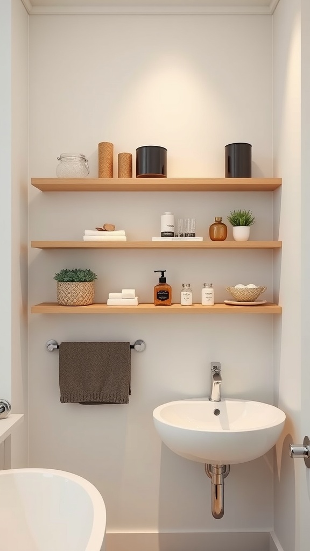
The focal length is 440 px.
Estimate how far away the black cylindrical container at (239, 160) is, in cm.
206.6
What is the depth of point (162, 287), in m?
2.06
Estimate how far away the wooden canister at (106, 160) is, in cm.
209.8
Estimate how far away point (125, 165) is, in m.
2.09
